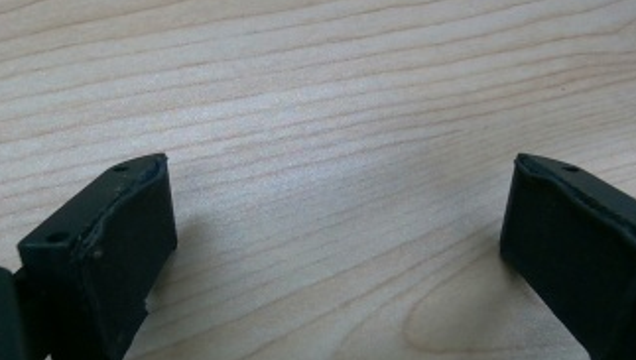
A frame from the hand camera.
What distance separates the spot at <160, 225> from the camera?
0.096 m
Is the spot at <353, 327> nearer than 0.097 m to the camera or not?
no
